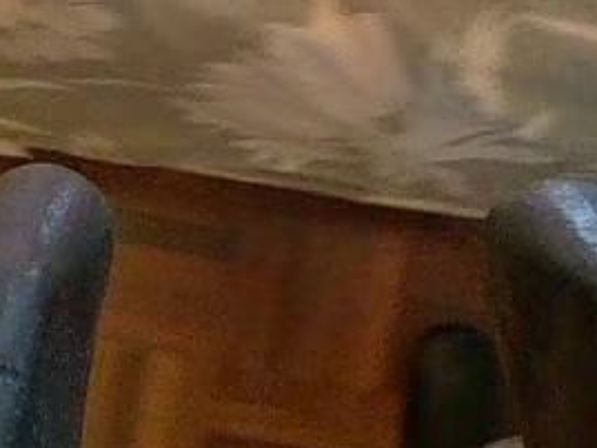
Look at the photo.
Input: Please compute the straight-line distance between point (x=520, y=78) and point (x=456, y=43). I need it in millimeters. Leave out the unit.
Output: 27
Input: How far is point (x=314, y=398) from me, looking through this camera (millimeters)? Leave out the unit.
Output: 694
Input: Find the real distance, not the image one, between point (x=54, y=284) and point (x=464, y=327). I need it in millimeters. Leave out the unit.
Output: 643
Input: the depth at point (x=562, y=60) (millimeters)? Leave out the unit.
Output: 298
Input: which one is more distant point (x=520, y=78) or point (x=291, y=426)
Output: point (x=291, y=426)
